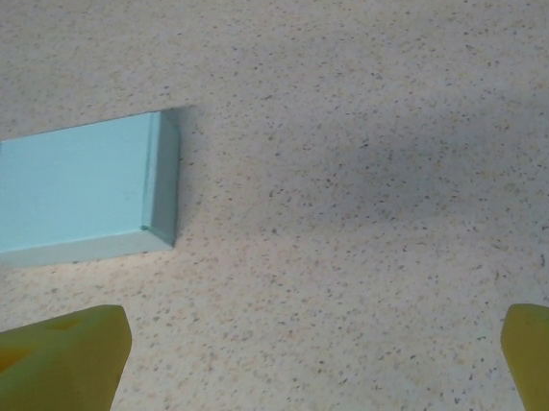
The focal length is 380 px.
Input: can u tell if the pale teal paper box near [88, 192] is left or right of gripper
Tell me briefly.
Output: The pale teal paper box? left.
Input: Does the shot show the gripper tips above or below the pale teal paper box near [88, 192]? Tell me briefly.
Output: The gripper tips appear below the pale teal paper box near [88, 192] in the shot.
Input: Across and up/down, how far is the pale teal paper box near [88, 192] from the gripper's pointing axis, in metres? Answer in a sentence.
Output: You'd move 0.170 m to the left and 0.060 m down.
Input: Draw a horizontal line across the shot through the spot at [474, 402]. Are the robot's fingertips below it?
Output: No.
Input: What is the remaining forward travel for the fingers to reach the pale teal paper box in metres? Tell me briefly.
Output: Roughly 0.184 m.
